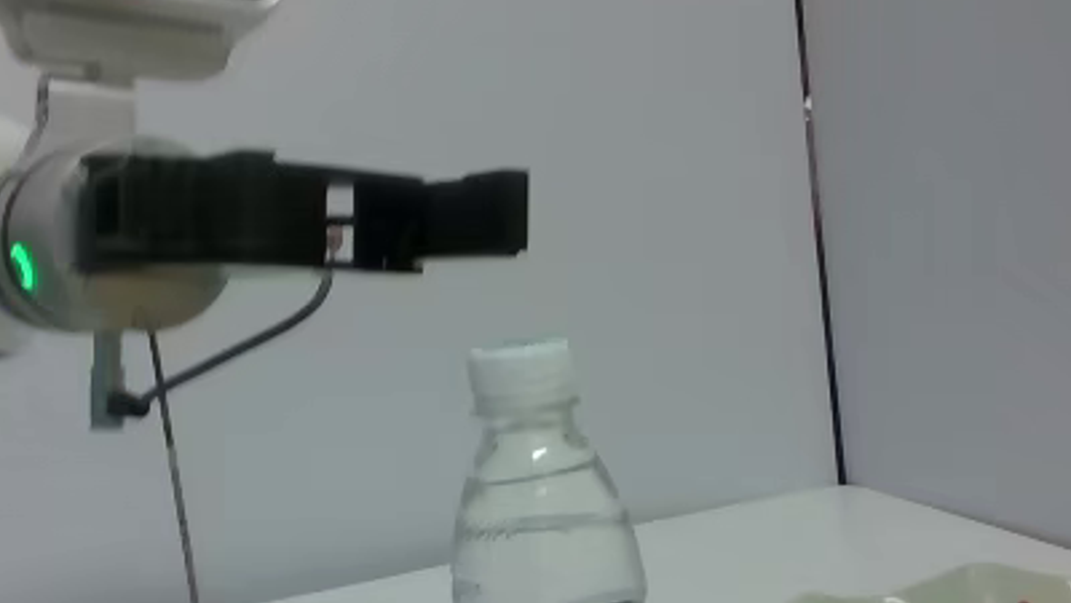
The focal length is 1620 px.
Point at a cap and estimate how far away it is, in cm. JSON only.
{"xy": [520, 376], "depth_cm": 47.8}
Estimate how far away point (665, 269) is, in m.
0.971
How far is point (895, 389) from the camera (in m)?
0.953
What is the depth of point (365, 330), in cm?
93.1
